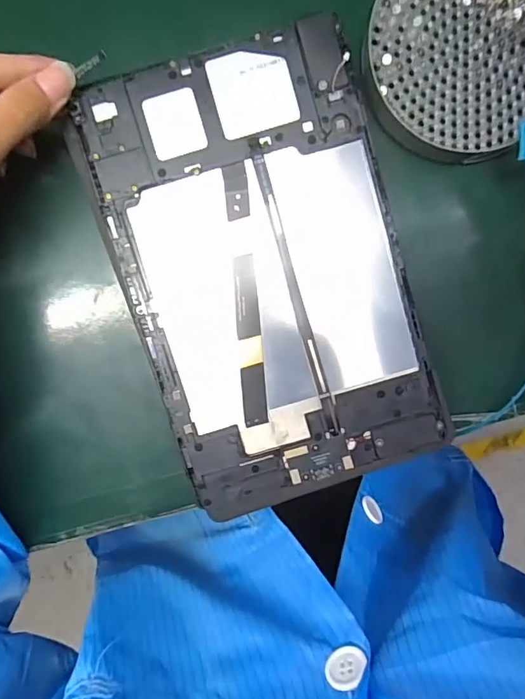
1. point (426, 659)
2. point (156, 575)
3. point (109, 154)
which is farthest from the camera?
point (156, 575)

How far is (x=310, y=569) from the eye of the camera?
0.278 meters

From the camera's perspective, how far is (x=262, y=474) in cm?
28.8

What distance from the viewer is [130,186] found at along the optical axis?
27.3cm

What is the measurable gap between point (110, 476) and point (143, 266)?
0.133 meters

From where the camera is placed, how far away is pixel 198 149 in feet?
0.895

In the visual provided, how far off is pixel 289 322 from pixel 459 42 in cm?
18.4

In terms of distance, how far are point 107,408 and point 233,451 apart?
8.6 centimetres

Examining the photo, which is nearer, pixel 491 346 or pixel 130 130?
pixel 130 130

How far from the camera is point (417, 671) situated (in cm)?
21.5

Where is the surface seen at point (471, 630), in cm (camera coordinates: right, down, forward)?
(9.4, 12.7, 22.2)

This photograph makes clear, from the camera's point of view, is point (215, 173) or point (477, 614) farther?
point (215, 173)

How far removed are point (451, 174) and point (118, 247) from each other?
0.655 feet

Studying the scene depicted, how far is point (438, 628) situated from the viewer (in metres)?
0.229

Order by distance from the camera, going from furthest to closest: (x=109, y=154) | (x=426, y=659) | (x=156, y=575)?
(x=156, y=575), (x=109, y=154), (x=426, y=659)

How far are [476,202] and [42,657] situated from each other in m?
0.375

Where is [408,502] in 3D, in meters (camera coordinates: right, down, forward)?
(0.115, 0.121, 0.390)

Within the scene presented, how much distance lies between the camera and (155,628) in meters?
0.263

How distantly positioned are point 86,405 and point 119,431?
0.026m

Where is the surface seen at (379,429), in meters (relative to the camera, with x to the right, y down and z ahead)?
(0.067, 0.046, 0.287)

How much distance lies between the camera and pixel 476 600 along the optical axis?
0.241 meters

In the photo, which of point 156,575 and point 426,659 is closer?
point 426,659

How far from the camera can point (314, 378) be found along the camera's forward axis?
0.281 m
